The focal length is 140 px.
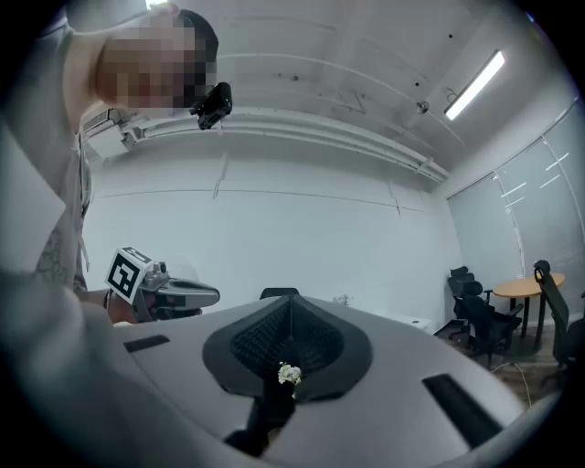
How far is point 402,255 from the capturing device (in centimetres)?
156.3

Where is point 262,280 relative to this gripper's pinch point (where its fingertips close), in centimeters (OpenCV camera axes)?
(-27.4, 39.1, 110.0)

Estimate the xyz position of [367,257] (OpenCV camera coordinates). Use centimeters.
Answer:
(84.7, 29.6, 145.9)

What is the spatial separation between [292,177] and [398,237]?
64.38 inches

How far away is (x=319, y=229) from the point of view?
4.755 feet

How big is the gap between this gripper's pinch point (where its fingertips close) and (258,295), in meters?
1.21

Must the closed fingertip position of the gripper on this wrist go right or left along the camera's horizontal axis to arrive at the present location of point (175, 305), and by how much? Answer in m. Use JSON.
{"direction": "left", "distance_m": 0.177}

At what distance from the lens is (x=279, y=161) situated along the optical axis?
165.2 centimetres

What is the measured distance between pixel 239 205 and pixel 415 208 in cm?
268.7

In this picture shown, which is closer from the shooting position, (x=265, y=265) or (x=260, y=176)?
(x=265, y=265)

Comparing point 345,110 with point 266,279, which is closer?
point 266,279

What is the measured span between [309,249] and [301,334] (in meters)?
1.29

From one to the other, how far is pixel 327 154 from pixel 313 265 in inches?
63.04

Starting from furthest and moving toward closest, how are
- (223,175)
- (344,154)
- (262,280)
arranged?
(344,154)
(223,175)
(262,280)

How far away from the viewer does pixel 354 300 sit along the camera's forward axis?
128.9cm

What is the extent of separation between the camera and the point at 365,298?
51.64 inches

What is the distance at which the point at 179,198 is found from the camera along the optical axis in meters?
1.28

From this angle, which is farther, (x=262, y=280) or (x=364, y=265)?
(x=364, y=265)

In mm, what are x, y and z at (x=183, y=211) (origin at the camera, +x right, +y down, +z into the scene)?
(-1183, -213, 1249)

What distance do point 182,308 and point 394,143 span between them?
7.394 ft

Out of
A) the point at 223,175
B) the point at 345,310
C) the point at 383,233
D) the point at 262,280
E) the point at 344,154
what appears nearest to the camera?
the point at 345,310

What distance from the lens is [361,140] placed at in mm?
1420

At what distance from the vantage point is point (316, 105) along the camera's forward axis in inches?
51.19

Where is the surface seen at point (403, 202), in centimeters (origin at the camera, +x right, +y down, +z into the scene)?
(177.4, -46.8, 187.2)

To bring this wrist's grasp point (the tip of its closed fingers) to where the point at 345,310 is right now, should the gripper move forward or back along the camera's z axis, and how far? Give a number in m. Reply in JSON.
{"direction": "back", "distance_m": 0.025}

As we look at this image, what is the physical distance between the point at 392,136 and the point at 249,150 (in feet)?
7.08

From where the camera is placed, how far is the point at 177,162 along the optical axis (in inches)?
55.82
